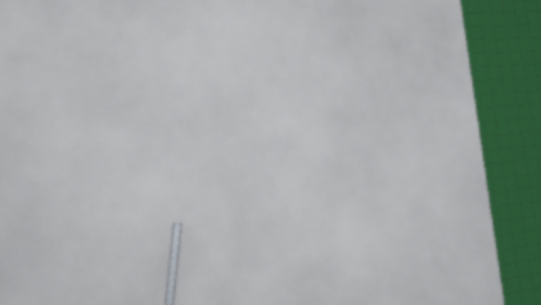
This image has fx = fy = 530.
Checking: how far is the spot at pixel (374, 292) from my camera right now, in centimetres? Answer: 31.3
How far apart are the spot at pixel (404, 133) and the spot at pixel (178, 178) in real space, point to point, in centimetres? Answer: 13.9
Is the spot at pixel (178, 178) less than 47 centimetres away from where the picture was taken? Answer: yes
